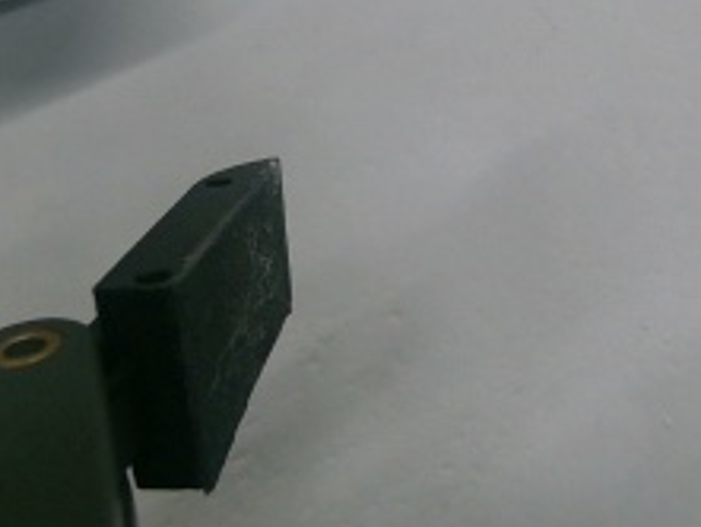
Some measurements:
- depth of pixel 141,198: 16 cm.
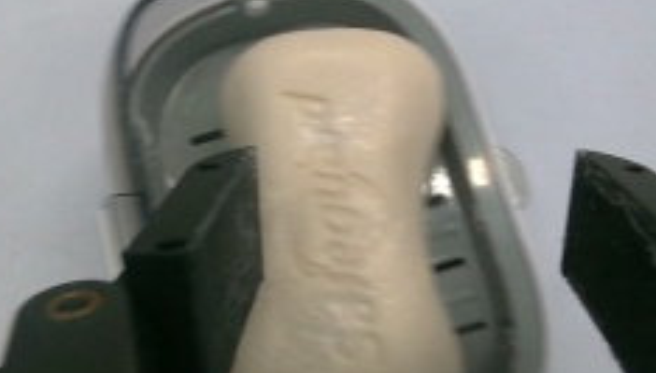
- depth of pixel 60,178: 18 cm.
